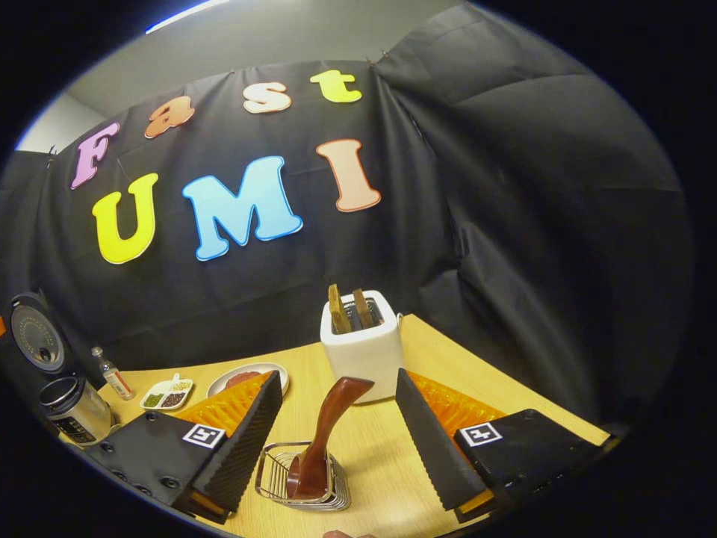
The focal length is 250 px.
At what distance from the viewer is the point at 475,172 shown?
0.637 m

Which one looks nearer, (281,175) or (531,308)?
(531,308)

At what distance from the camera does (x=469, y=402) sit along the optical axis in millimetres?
94

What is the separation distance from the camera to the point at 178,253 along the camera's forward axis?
556mm

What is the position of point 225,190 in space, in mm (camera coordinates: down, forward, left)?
(-274, 600, 395)

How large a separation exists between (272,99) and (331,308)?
90.3cm

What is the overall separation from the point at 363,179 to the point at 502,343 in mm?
739

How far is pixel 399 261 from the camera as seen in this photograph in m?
0.802

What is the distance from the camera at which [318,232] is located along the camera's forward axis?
2.314 ft

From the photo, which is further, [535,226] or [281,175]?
[281,175]

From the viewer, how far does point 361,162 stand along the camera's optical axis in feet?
2.449

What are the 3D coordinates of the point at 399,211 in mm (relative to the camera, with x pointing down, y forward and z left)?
(-223, 783, -141)

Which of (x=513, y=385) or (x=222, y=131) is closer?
(x=513, y=385)

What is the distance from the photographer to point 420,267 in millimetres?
796

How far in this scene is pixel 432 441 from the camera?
2.84 inches

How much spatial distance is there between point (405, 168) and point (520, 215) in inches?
16.92

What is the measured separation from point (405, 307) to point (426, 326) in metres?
0.243
